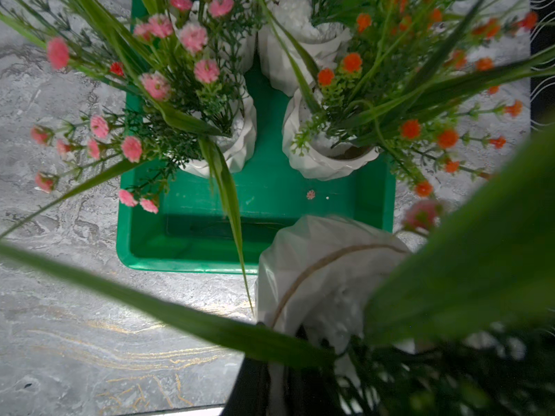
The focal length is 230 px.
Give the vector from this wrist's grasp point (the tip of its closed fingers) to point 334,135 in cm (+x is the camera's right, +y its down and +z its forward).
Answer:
(3.9, -9.8, 7.1)

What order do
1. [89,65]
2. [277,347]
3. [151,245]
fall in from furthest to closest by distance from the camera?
[151,245] → [89,65] → [277,347]

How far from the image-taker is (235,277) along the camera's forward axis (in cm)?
27.6

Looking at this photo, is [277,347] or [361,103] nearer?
[277,347]

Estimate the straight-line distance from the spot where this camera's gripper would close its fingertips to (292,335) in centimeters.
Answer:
2.0

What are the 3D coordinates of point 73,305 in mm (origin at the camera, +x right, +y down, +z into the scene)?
(-221, 99, 257)

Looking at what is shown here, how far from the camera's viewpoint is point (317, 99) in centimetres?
15.4

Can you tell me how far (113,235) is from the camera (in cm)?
26.0

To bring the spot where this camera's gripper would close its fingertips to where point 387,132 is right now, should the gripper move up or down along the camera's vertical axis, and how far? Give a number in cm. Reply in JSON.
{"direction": "up", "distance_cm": 8.7}

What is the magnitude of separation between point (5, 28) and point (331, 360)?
40.9 centimetres

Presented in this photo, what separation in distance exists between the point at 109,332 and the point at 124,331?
16 mm

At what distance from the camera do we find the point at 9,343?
0.251 metres

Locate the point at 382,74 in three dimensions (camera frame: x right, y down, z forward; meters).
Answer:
(0.056, -0.067, 0.123)

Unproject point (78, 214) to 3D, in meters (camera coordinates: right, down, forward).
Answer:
(-0.216, 0.006, 0.256)

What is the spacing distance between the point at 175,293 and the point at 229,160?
0.531ft

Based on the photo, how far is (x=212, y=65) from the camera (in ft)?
0.335

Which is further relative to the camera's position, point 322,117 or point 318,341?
point 322,117

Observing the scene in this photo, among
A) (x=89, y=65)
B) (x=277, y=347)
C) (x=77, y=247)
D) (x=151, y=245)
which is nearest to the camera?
(x=277, y=347)

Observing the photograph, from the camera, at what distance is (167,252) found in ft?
0.738

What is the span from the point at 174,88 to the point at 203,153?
0.042 m

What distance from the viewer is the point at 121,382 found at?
0.264 meters

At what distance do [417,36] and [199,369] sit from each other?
0.341m

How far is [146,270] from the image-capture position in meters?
0.209

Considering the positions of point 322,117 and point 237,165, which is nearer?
point 322,117

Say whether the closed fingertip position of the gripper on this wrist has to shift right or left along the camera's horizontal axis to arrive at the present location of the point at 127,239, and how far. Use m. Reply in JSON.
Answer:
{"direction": "left", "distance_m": 0.133}

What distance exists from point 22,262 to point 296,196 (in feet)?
0.977

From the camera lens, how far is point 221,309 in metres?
0.275
